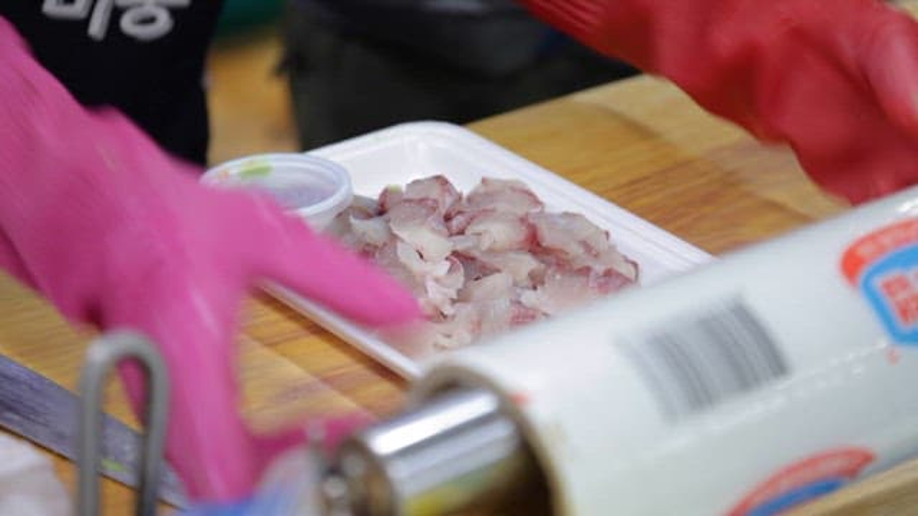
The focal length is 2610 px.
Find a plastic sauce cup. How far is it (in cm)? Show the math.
Pixel: (290, 182)
Edges: (207, 171), (352, 197)
Apparent span = √((352 - 207)² + (197 - 171)²) = 147 px
Real span ≈ 6.6 cm
Distance from the camera = focal length × real span / apparent span = 2610 × 6.6 / 147 = 117.2 cm
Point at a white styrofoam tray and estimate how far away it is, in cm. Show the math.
Pixel: (465, 174)
Edges: (310, 152), (710, 255)
Apparent span = √((710 - 310)² + (255 - 152)²) = 413 px
Real span ≈ 19.1 cm
Distance from the camera = focal length × real span / apparent span = 2610 × 19.1 / 413 = 120.7 cm
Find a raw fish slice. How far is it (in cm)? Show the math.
Pixel: (501, 198)
Edges: (465, 198), (541, 201)
Apparent span = √((541 - 465)² + (201 - 198)²) = 76 px
Real span ≈ 3.3 cm
Distance from the camera = focal length × real span / apparent span = 2610 × 3.3 / 76 = 113.3 cm
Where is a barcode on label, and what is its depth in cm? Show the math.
Pixel: (706, 359)
Edges: (639, 370), (776, 346)
Apparent span = √((776 - 639)² + (370 - 346)²) = 139 px
Real span ≈ 4.3 cm
Distance from the camera = focal length × real span / apparent span = 2610 × 4.3 / 139 = 80.7 cm
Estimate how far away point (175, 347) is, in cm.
83.1
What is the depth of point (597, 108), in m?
1.29
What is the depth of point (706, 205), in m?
1.19
